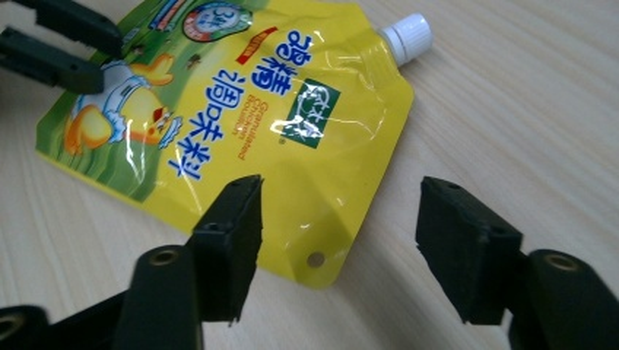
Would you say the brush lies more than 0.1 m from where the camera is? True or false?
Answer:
I can't answer that: there isn't a brush in the photo.
